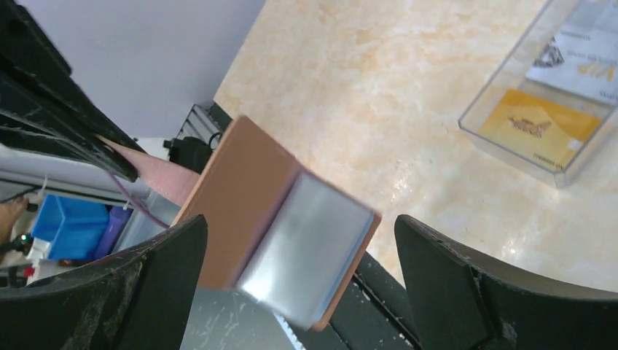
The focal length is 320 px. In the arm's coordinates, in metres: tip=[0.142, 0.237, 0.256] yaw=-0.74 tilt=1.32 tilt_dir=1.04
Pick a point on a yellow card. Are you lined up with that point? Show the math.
Yellow card: at (539, 129)
Spot straight below the gripper: (451, 264)
Offset right in the image ≈ 0.104 m
Offset up in the image ≈ 0.109 m
Image right, in the arm's axes = (cos(yaw), sin(yaw)) = (cos(-0.74), sin(-0.74)) = (0.738, -0.674)
Image up, in the arm's axes = (-sin(yaw), cos(yaw)) = (0.674, 0.738)
Move = offset right · image right + offset up · image up = 0.104 · (0.738, -0.674) + 0.109 · (0.674, 0.738) = (0.150, 0.010) m
New position = tip + move = (0.142, 0.237) + (0.150, 0.010) = (0.292, 0.247) m
Distance to move = √(0.150² + 0.010²) = 0.150 m
Lined up (within 0.02 m)? 0.150 ≥ 0.02, so no
